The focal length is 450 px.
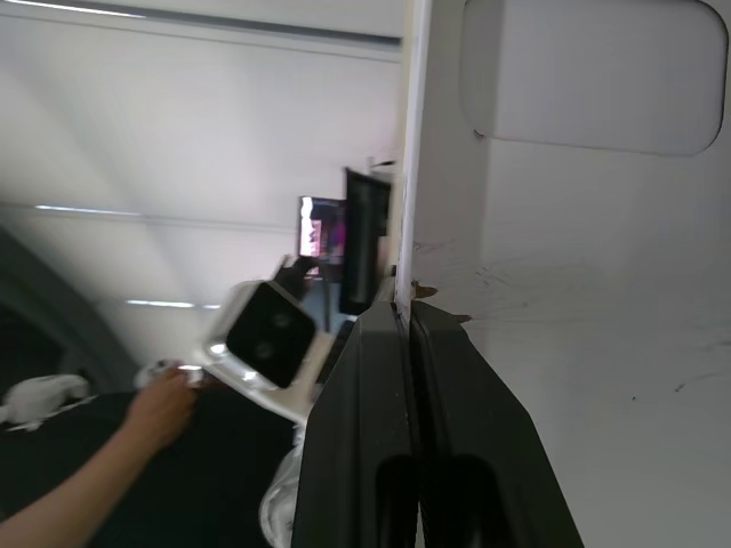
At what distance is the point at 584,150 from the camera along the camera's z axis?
4.58 inches

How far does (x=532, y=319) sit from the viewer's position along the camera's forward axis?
114mm

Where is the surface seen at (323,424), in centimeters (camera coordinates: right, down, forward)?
(-0.5, 2.2, 6.6)

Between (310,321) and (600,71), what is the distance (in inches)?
6.41

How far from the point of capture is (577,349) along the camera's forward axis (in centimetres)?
11.5

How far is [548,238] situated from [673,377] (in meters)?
0.050

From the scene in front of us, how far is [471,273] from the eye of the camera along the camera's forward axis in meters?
0.112

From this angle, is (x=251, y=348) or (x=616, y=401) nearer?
(x=616, y=401)

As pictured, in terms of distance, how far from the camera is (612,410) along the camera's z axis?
116 millimetres

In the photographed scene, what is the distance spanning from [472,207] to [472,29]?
0.046m

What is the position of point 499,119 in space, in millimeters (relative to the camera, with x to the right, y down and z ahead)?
(36, -40, 115)

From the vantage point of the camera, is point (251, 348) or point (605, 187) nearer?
point (605, 187)

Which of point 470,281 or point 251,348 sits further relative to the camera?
point 251,348

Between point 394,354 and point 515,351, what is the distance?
0.169ft

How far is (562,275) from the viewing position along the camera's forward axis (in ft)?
0.378

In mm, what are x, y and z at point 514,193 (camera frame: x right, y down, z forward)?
(39, -20, 114)

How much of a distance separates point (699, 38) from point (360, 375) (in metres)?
0.128

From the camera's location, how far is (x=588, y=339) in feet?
0.379

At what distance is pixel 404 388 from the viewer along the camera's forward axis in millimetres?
70

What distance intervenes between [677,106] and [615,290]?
5.3 cm

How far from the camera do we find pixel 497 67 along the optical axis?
4.53 inches
